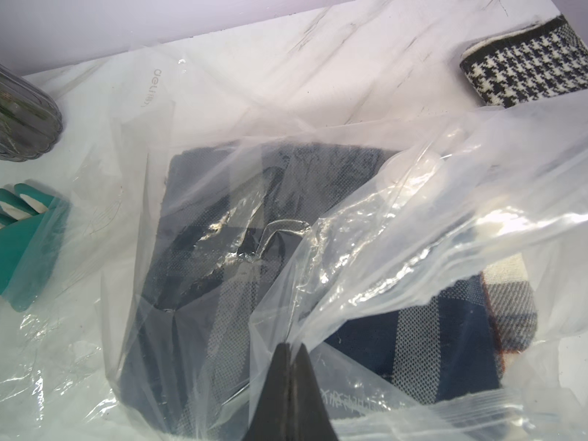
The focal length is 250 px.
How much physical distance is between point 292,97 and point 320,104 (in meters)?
0.045

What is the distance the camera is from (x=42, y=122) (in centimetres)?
32.8

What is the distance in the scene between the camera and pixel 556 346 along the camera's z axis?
0.890 feet

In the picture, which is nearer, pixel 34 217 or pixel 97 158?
pixel 34 217

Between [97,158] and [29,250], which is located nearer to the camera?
[29,250]

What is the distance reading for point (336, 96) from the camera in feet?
1.260

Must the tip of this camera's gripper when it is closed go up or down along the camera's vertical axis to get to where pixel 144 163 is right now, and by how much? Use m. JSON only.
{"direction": "up", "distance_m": 0.124}

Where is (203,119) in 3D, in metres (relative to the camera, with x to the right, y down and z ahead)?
(-0.133, -0.139, 0.364)

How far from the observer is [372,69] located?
1.315 ft

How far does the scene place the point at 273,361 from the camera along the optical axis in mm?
83

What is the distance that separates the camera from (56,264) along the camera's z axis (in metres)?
0.306

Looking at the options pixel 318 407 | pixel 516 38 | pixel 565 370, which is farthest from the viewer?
pixel 516 38

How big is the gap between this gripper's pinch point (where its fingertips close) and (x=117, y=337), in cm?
29.0

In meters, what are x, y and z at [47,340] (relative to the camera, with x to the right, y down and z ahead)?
(-0.281, 0.128, 0.284)

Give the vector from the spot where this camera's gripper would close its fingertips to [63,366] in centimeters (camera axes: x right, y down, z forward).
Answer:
(-25.8, 10.3, 18.1)

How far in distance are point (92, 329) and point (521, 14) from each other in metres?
0.819

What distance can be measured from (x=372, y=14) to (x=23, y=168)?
23.11 inches

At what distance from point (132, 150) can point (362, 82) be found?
36.1 centimetres

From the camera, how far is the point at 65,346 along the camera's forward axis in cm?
28.3

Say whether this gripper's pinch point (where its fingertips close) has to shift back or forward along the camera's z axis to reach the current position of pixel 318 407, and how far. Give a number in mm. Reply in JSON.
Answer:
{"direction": "back", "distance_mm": 31}

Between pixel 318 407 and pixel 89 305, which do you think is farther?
pixel 89 305

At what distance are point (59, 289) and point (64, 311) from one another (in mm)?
26

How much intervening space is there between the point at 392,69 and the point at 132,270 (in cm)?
47.5

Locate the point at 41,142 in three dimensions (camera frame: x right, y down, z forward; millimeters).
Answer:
(-343, -99, 335)

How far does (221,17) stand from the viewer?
40.9cm

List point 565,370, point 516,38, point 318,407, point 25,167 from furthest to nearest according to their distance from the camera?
point 516,38 → point 25,167 → point 565,370 → point 318,407

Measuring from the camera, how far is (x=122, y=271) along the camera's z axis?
1.004ft
